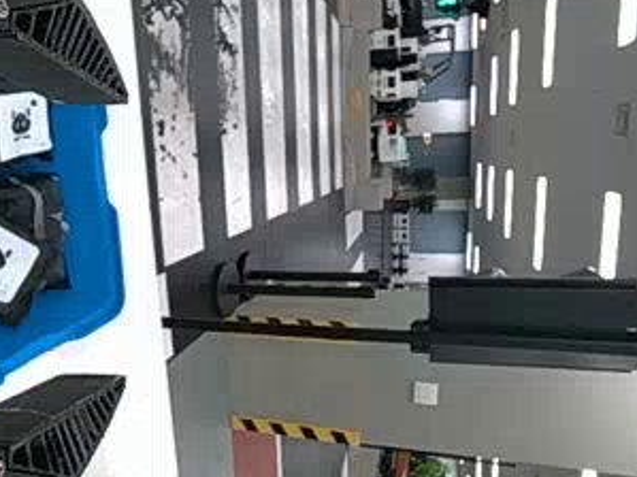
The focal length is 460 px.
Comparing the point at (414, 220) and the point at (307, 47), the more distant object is the point at (414, 220).
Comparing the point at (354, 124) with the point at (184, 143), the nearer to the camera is the point at (184, 143).
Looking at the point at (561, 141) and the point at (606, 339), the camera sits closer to the point at (606, 339).
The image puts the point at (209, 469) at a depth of 258 cm.
